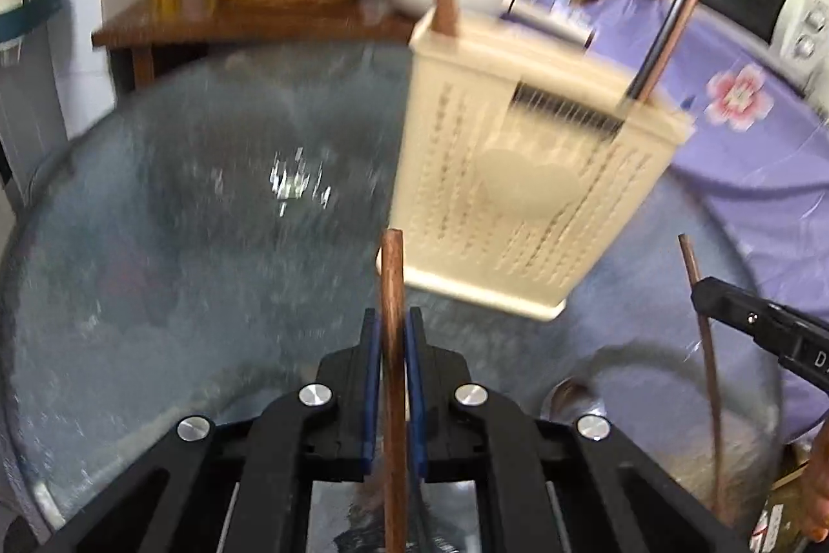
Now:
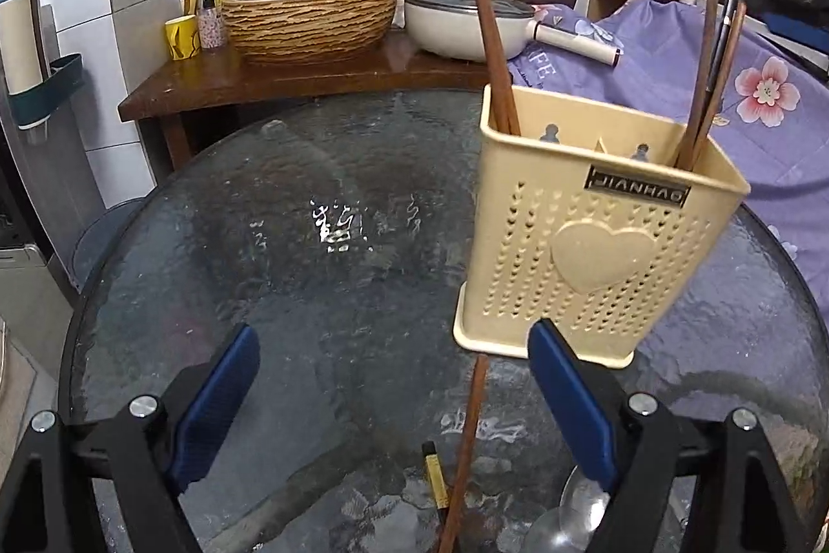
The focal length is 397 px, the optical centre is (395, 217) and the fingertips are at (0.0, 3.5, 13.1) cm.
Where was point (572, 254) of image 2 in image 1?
[497, 172]
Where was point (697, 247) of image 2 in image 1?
[626, 194]
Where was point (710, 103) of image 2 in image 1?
[659, 58]
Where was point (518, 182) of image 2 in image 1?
[445, 84]
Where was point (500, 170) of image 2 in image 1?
[429, 77]
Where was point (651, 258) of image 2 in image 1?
[578, 197]
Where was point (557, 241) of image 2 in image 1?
[482, 157]
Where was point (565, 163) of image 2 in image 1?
[494, 73]
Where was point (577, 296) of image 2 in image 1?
[502, 226]
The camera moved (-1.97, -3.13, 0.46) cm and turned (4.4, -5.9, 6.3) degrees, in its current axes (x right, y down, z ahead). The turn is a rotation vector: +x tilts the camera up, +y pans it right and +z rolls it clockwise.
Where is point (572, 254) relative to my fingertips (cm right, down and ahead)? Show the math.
In image 1: (497, 172)
Lens distortion: small
Without the rotation = (497, 172) rotated by (-4.4, 5.9, -6.3) degrees = (537, 188)
Disparity in y = 188 - 254 = -66 px
Pixels from centre = 188 - 217 = -29 px
Depth = (focal length · move down - pixels from centre · move ahead) / disparity = (397 · (-3.13) - (-29) · 0.46) / (-66) = (-1242.61 - (-13.34)) / (-66) = -1229.27 / (-66) = 18.6 cm
Right of the camera ≈ 8.9 cm
Down from the camera ≈ 1.9 cm
Offset = (right, down, depth) - fingertips = (8.9, 1.9, 18.6) - (0.0, 3.5, 13.1) = (8.9, -1.6, 5.5) cm
Between the fingers? no
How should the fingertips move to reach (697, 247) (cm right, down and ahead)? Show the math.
In image 1: (626, 194)
Lens distortion: too large to triangulate
Depth ≈ 16.2 cm
Right of the camera ≈ 15.7 cm
Down from the camera ≈ 1.6 cm
Offset = (right, down, depth) - fingertips = (15.7, 1.6, 16.2) - (0.0, 3.5, 13.1) = (15.7, -1.9, 3.1) cm
Between the fingers? no
